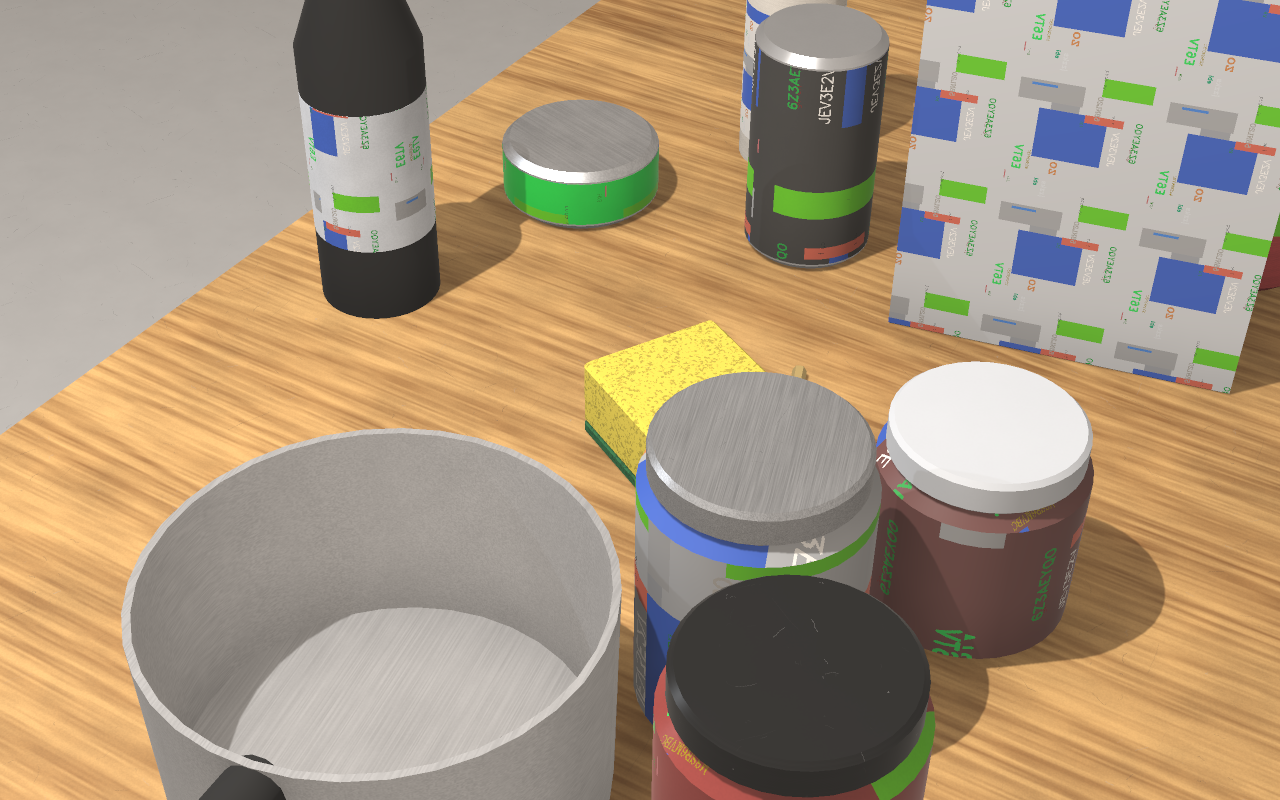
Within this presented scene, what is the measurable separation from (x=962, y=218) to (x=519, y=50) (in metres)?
1.83

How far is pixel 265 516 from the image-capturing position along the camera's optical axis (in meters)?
0.68

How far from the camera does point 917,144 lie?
32.81 inches

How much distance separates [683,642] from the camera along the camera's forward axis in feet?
1.72

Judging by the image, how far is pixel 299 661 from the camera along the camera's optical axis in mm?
712

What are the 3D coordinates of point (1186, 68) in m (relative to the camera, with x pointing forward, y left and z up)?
(0.768, -0.234, 0.142)

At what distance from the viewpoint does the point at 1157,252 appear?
0.82 metres

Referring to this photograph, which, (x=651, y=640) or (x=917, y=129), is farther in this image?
(x=917, y=129)

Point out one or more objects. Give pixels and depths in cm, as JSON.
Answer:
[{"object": "can", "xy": [814, 133], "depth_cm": 88.1}]

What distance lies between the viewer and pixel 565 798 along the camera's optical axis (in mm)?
610

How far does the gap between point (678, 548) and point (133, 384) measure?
0.35m

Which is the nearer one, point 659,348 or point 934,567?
point 934,567

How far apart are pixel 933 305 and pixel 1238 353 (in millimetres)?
145

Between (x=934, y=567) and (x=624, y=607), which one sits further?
(x=624, y=607)

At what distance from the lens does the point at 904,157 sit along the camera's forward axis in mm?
1024

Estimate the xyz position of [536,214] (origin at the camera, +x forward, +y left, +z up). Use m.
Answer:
(0.961, 0.055, 0.099)

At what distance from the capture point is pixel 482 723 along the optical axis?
688mm

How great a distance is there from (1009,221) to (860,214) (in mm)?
102
